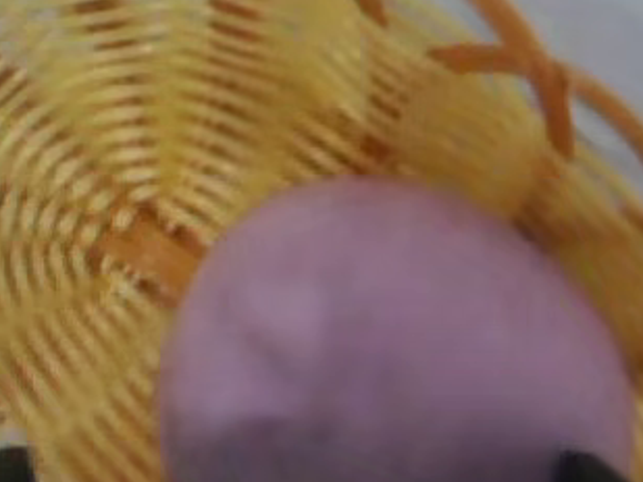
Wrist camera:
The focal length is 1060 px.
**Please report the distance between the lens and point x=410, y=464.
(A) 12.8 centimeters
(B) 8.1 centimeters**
A

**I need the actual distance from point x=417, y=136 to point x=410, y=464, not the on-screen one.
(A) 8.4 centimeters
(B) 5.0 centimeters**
B

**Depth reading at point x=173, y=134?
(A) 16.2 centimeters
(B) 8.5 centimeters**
A

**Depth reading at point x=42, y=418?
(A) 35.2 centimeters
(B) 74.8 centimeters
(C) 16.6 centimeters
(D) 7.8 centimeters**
C

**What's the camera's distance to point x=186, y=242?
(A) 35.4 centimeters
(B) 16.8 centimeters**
B

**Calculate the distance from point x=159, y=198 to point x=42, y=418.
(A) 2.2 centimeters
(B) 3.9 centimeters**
B

